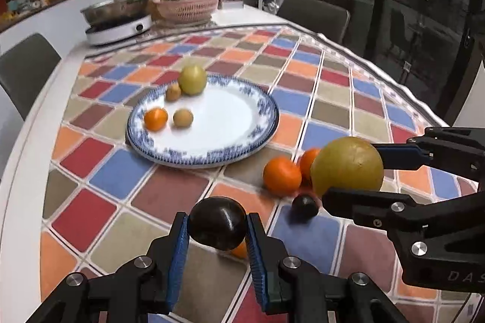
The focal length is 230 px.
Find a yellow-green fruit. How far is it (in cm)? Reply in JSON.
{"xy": [192, 79], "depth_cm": 34.5}
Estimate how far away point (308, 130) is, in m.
0.309
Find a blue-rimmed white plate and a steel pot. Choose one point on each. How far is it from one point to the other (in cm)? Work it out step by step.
Blue-rimmed white plate: at (230, 127), depth ~ 31.3 cm
Steel pot: at (117, 17), depth ~ 60.3 cm
Difference across the image ~ 54.7 cm
Depth difference = 60.3 - 31.3 = 29.0 cm
Total distance = sqrt(difference across the image**2 + depth difference**2) = sqrt(54.7**2 + 29.0**2) = 61.9 cm
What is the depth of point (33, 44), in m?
0.614
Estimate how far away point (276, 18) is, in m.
0.791
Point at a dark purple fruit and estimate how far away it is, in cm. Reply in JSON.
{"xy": [217, 223], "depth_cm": 10.6}
